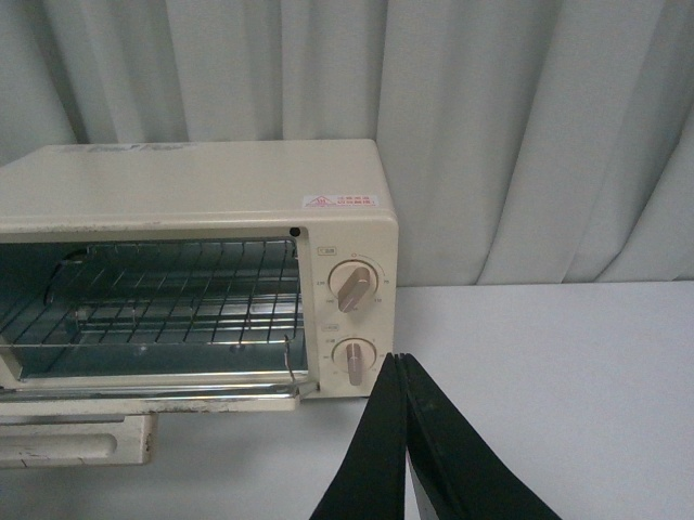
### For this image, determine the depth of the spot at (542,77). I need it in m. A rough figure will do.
0.41 m

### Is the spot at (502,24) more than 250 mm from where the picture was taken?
yes

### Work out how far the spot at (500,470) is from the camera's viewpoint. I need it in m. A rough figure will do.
0.06 m

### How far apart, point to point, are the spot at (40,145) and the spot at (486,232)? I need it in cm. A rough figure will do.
51 cm

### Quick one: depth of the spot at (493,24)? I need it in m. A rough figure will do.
0.41 m

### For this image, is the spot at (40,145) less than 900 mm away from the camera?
yes

